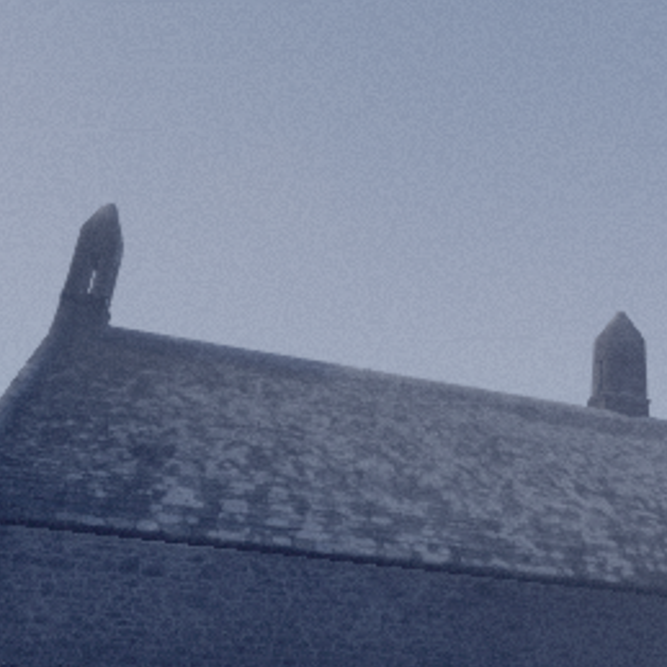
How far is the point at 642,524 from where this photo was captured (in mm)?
23552

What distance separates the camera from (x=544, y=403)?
95.2ft

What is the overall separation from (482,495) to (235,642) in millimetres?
7750

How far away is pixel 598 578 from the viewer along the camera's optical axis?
20996mm

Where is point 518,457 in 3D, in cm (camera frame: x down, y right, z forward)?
(379, 592, 2553)

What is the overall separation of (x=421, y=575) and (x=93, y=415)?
9509 mm

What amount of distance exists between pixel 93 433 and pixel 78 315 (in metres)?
5.38

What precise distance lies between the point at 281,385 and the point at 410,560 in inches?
315

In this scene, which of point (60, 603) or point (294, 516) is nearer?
point (60, 603)

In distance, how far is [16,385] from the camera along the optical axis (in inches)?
908

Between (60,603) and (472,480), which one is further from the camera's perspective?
(472,480)

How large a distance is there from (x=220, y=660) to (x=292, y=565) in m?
2.46

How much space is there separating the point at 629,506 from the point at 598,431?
449 centimetres

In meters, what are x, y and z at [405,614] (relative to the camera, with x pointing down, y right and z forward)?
(6.60, 1.86, 20.10)

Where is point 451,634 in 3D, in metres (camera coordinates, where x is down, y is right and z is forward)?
(7.15, 2.98, 20.15)

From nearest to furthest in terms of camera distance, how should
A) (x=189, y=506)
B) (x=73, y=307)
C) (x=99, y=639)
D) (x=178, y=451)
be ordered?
(x=99, y=639), (x=189, y=506), (x=178, y=451), (x=73, y=307)

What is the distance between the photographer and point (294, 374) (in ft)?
89.1

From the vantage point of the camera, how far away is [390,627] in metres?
20.0

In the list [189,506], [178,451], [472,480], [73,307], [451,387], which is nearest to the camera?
[189,506]

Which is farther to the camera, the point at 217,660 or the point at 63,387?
the point at 63,387

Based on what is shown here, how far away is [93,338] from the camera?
26.1 meters

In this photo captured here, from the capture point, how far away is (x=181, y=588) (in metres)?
19.5

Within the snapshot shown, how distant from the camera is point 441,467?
78.7ft
